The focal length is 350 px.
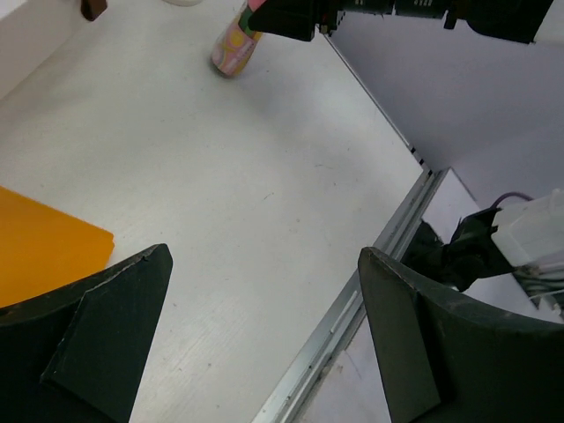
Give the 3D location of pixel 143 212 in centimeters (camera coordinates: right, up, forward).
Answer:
(-13.2, 0.2, 34.4)

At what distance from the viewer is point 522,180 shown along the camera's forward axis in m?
0.657

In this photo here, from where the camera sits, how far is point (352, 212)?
0.514 meters

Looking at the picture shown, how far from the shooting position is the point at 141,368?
0.123m

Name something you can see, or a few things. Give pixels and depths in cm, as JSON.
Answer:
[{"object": "orange folder", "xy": [43, 251], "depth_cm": 28.3}, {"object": "desk", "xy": [220, 175], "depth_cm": 40.9}, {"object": "metal rail", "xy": [352, 308], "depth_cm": 45.6}, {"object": "tube", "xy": [233, 48], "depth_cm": 42.3}]

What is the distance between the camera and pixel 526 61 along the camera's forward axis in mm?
550

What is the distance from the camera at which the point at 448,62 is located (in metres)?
0.607

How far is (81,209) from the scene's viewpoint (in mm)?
314

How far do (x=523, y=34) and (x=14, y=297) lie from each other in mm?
467

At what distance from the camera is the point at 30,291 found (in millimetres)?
270

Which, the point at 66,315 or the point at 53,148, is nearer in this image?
the point at 66,315

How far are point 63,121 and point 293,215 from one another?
0.891 feet

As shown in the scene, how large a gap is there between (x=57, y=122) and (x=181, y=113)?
0.131 meters

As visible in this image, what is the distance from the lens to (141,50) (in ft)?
1.335

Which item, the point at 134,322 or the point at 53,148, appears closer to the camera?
the point at 134,322

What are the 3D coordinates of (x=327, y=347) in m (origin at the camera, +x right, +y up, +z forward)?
(0.063, -0.160, 0.415)

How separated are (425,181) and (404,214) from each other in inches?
5.49

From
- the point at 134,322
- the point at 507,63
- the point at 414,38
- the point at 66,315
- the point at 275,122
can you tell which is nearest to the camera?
the point at 66,315
